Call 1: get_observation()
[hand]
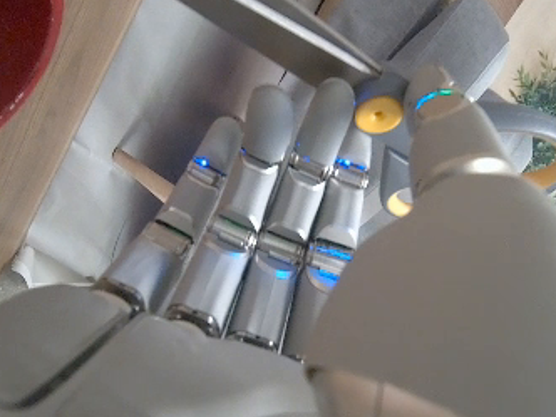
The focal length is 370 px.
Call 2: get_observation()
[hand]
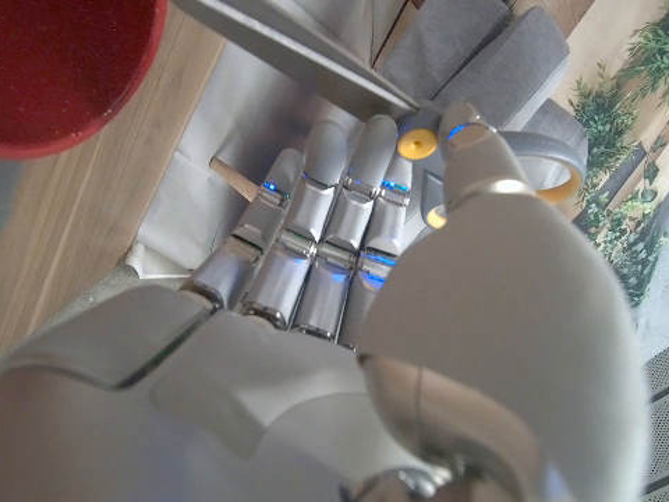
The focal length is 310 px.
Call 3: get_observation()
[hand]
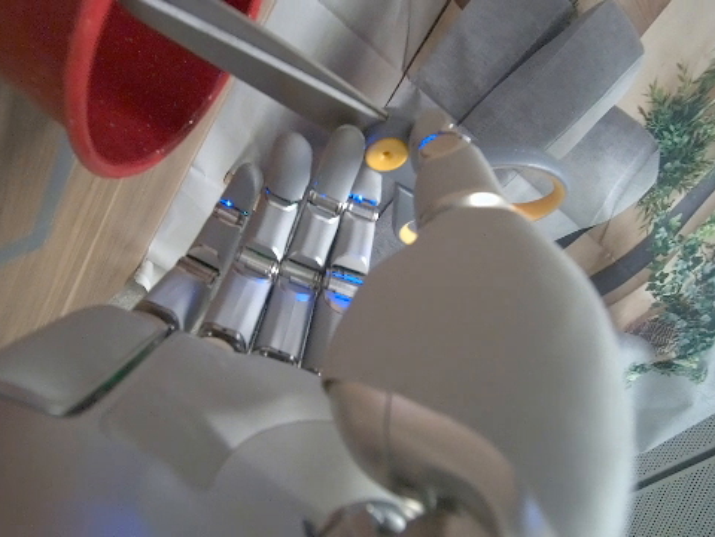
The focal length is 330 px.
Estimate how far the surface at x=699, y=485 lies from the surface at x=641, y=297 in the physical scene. My estimate is 1.073 metres.
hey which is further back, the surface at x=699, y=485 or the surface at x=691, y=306 Farther: the surface at x=699, y=485
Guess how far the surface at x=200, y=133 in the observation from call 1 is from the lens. The camera is 0.543 metres from the surface at x=200, y=133 in the observation from call 1.
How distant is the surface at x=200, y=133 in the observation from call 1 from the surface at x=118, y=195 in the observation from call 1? 0.155 metres or so.
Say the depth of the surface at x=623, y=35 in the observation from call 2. The camera is 0.338 metres from the surface at x=623, y=35 in the observation from call 2.
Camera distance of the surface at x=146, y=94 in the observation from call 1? Somewhere near 0.524 metres.
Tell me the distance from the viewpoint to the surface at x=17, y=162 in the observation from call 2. Roughly 0.253 metres from the viewpoint.
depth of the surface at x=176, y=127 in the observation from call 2 About 0.455 metres.
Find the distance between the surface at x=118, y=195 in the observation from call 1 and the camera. Depth: 0.580 metres.
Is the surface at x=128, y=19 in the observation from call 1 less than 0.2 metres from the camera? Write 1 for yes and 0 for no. 0
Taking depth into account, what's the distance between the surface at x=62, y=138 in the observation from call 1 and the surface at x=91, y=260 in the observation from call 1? About 0.204 metres apart.
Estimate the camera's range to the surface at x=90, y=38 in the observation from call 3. The camera is 0.069 metres from the surface at x=90, y=38 in the observation from call 3.
